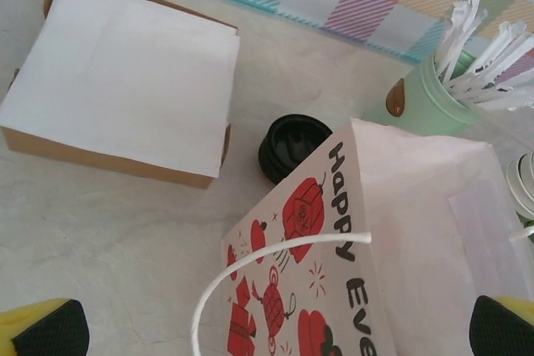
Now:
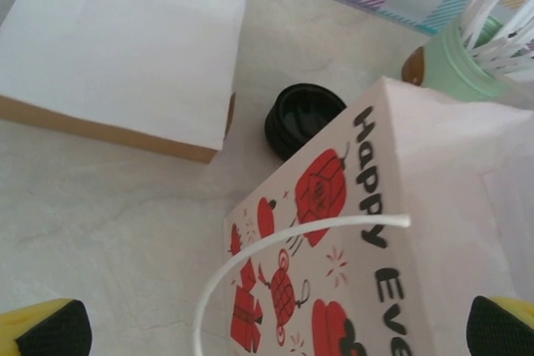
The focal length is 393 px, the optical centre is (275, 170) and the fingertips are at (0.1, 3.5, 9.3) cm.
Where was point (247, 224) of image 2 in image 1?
[242, 245]
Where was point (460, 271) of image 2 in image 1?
[433, 281]
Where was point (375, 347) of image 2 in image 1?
[347, 348]
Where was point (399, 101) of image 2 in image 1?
[364, 137]
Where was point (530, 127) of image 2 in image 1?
[484, 155]
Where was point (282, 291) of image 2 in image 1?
[273, 305]
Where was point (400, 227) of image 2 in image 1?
[363, 244]
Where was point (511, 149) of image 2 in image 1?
[471, 174]
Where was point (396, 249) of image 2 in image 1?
[361, 262]
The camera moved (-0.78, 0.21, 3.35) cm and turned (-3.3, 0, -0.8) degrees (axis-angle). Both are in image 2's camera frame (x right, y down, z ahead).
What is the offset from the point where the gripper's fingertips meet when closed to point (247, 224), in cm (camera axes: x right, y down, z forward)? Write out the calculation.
In image 1: (242, 245)
Lens distortion: small
Corrected for the turn = (242, 245) rotated by (3.3, 0, 0.8) degrees = (241, 221)
Parallax in x = 241 - 247 = -6 px, too small to triangulate
Depth: about 33.9 cm
Right of the camera = (x - centre x) * depth / focal length = (247 - 275) * 33.9 / 393 = -2.4 cm
Down from the camera = (y - centre y) * depth / focal length = (224 - 170) * 33.9 / 393 = 4.7 cm
From the fingertips = (right, down, depth) - fingertips = (-2.4, 4.7, 33.9) - (0.1, 3.5, 9.3) = (-2.5, 1.2, 24.6) cm
Between the fingers? no
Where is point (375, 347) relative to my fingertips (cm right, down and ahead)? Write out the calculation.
In image 1: (347, 348)
Lens distortion: small
Corrected for the turn = (347, 348) rotated by (3.3, 0, 0.8) degrees = (343, 322)
Parallax in x = 343 - 375 = -32 px
Pixels from centre = 343 - 275 = 68 px
Depth = (focal length * move right - pixels from centre * move ahead) / parallax = (393 * (-0.78) - 68 * 3.35) / (-32) = (-306.54 - 227.8) / (-32) = -534.34 / (-32) = 16.7 cm
Right of the camera = (x - centre x) * depth / focal length = (375 - 275) * 16.7 / 393 = 4.2 cm
Down from the camera = (y - centre y) * depth / focal length = (347 - 170) * 16.7 / 393 = 7.5 cm
From the fingertips = (right, down, depth) - fingertips = (4.2, 7.5, 16.7) - (0.1, 3.5, 9.3) = (4.1, 4.0, 7.4) cm
Between the fingers? no
